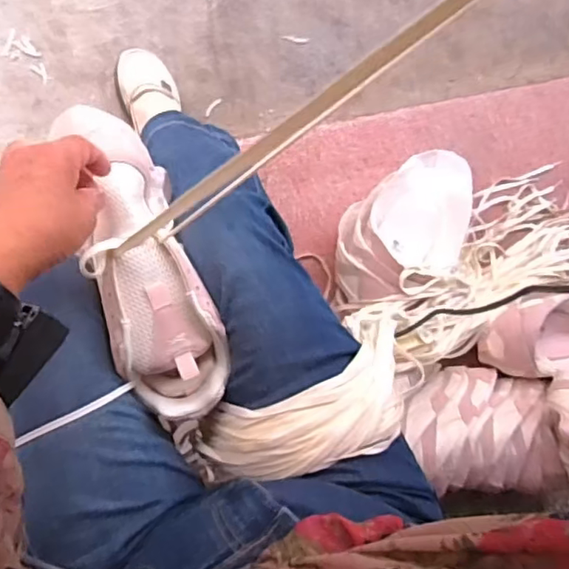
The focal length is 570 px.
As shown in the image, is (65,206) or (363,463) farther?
(363,463)

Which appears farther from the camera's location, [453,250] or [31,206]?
[453,250]

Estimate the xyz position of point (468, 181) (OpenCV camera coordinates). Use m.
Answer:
(0.284, -0.153, 0.908)

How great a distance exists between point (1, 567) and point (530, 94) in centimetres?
103.0

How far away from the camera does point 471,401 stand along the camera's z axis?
2.860 feet

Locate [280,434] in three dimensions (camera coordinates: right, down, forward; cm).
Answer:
(-0.3, 12.8, 46.1)

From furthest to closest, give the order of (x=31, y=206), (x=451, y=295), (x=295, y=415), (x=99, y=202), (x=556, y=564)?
(x=451, y=295) → (x=295, y=415) → (x=99, y=202) → (x=31, y=206) → (x=556, y=564)

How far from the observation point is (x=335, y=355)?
19.49 inches

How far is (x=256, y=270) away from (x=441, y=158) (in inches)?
22.05

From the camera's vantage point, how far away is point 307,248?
0.955m

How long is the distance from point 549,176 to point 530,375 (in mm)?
366

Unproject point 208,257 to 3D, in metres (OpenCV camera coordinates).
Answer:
(-0.065, -0.020, 0.490)

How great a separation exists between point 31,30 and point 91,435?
0.740 m

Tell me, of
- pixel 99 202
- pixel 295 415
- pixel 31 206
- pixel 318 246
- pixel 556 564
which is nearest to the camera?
pixel 556 564

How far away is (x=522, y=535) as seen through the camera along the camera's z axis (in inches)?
10.06

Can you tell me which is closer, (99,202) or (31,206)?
(31,206)

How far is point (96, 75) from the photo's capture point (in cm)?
92.1

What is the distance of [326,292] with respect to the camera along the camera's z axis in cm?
93.6

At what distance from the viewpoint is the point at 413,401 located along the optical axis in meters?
0.887

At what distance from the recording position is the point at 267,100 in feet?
3.088

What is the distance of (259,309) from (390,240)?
47.7 centimetres

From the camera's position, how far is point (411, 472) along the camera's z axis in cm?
49.5

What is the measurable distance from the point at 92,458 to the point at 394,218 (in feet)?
2.024
